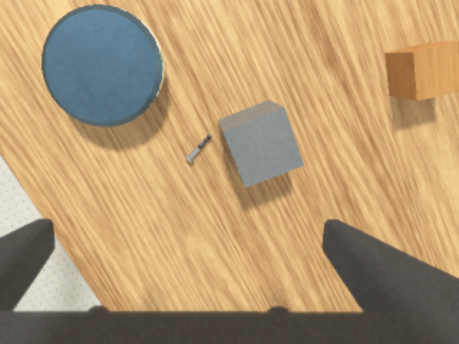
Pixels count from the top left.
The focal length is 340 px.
lateral move to align with the can	Left: 6.0cm
the block seen at (261, 142) separation from fingertips	13.2cm
sideways offset of the point at (230, 285) from fingertips	Right: 3.8cm
closest to fingertips between the bolt and the block seen at (426, 70)	The bolt
